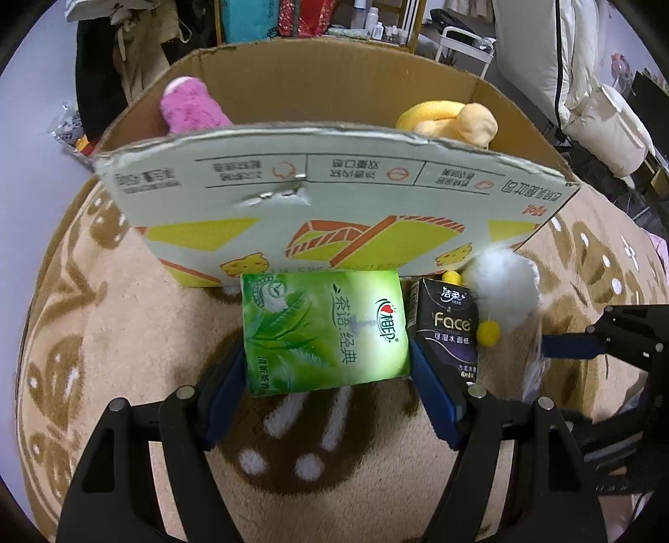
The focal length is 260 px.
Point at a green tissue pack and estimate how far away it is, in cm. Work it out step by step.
Location: (317, 331)
Edge pixels: (322, 272), (328, 388)
Size in the image = sqrt((328 - 322)**2 + (388 - 272)**2) = 116 px
Actual size ~ 4.9 cm
Depth = focal length * actual size / size in the image = 260 * 4.9 / 116 = 11.0 cm
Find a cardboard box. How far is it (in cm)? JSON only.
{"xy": [328, 195], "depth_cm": 9.2}
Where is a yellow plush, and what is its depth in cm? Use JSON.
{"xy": [470, 123], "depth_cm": 12.4}
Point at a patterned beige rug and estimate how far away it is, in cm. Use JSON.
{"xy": [112, 328], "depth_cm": 13.7}
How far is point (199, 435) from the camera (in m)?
0.058
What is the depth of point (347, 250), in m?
0.131
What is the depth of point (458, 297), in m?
0.153
